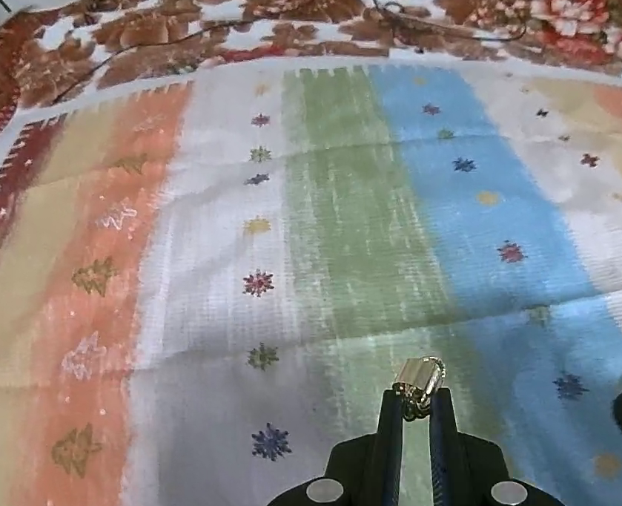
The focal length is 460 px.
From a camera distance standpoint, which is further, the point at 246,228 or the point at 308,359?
the point at 246,228

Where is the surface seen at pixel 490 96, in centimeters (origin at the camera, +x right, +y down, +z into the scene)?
(21.2, -19.9, 51.1)

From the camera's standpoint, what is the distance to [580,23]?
0.69 meters

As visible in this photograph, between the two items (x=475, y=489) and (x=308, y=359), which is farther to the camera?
(x=308, y=359)

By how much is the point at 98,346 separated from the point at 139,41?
582 mm

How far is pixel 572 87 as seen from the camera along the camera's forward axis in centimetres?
54.4

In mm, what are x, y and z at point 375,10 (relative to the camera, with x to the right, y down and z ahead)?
(91, -427, 717)

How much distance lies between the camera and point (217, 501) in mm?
218

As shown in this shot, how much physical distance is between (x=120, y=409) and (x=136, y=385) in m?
0.02

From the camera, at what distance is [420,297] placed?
12.06 inches

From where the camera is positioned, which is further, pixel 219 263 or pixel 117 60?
pixel 117 60

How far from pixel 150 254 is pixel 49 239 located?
0.401ft

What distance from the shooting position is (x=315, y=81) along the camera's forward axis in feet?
1.76

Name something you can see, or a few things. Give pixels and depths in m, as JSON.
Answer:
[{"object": "striped cloth", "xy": [333, 221], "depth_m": 0.363}]

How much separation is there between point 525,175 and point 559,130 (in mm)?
127

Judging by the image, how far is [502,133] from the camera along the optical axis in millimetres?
449

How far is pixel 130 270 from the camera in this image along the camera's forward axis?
13.31 inches

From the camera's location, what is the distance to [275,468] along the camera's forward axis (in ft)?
0.76
